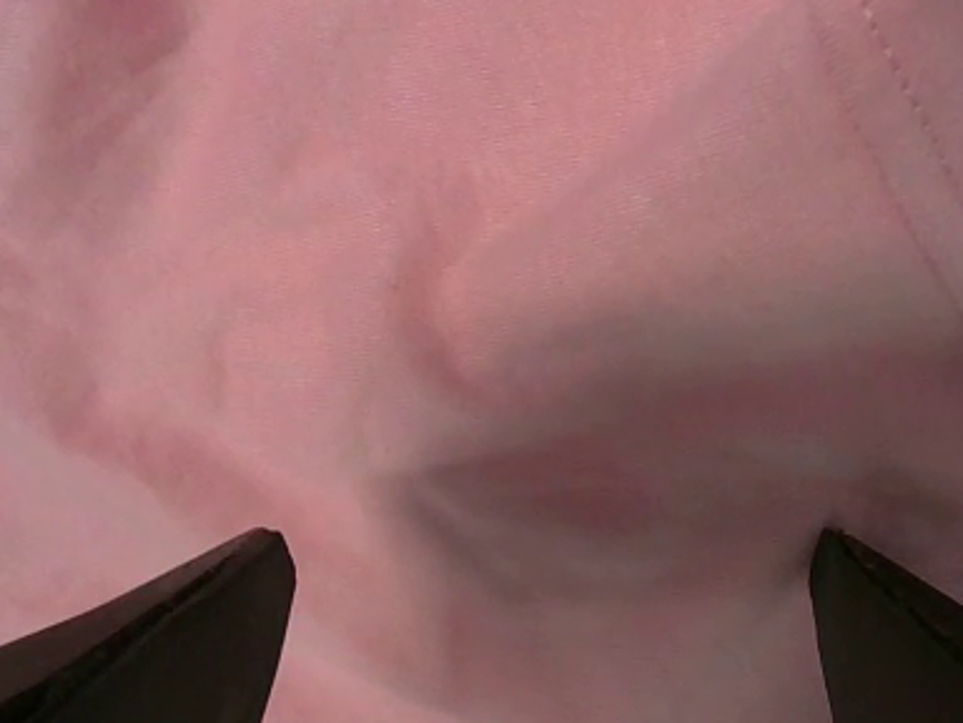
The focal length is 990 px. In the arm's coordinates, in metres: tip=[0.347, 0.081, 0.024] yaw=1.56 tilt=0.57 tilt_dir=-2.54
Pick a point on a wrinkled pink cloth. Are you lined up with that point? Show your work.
Wrinkled pink cloth: pixel (545, 485)
Spot straight below the gripper: (576, 526)
Error right in the picture ≈ -0.005 m
Error up in the picture ≈ 0.007 m
Picture right, in the arm's axes = (cos(yaw), sin(yaw)) = (cos(1.56), sin(1.56)) = (0.011, 1.000)
Picture up, in the arm's axes = (-sin(yaw), cos(yaw)) = (-1.000, 0.011)
Move = error right · picture right + error up · picture up = -0.005 · (0.011, 1.000) + 0.007 · (-1.000, 0.011) = (-0.007, -0.005) m
Target = tip + move = (0.347, 0.081) + (-0.007, -0.005) = (0.340, 0.076) m
Length of the move = √((-0.007)² + (-0.005)²) = 0.009 m
Lined up (within 0.02 m)? 0.009 < 0.02, so yes
